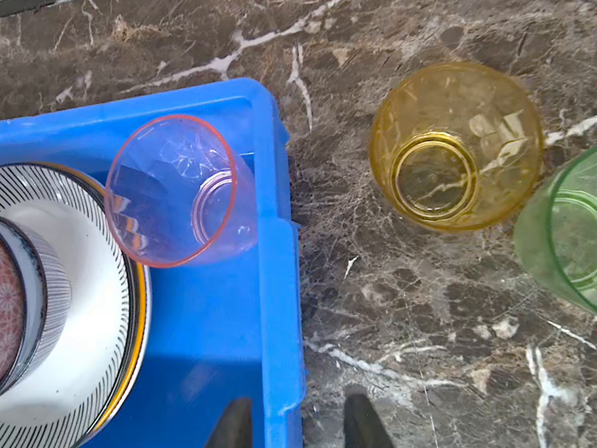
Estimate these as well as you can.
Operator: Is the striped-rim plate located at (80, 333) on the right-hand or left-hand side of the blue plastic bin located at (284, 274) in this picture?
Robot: left
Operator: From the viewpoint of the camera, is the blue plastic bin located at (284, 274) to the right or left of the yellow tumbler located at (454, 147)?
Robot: left
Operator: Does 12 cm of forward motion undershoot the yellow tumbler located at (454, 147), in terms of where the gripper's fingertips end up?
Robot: yes
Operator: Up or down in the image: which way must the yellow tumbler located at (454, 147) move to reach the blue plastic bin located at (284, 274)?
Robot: down
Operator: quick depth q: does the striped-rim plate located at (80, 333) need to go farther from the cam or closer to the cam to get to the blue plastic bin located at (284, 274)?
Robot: closer
